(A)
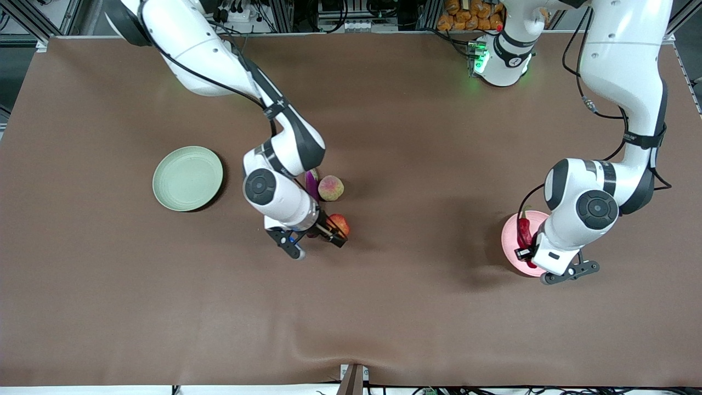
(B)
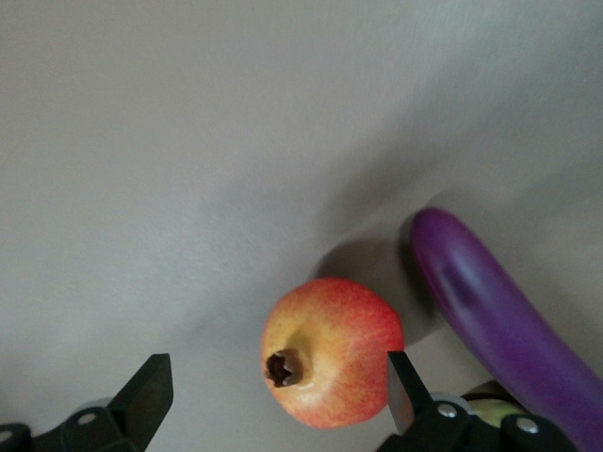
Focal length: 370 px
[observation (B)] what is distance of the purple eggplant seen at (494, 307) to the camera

approx. 17.1 centimeters

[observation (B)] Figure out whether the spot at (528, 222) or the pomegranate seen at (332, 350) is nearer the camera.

the pomegranate seen at (332, 350)

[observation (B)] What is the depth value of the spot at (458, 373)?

approx. 23.5 centimeters

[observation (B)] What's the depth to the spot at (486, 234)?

approx. 20.7 centimeters

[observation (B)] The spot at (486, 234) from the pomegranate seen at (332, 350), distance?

approx. 11.3 centimeters

